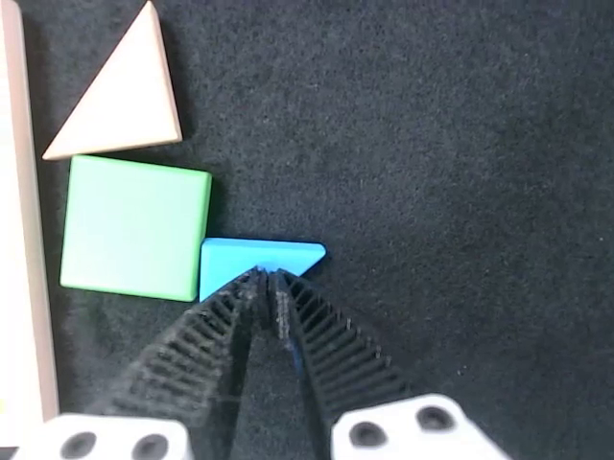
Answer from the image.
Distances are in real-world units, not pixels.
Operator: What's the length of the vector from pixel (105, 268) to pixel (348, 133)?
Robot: Approximately 7.9 cm.
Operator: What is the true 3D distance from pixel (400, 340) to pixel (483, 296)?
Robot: About 2.9 cm apart.
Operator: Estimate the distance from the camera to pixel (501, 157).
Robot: About 13.2 cm.
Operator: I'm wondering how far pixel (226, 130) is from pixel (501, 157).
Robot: I'd say 8.3 cm.
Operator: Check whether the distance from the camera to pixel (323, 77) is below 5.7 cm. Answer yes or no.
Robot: no
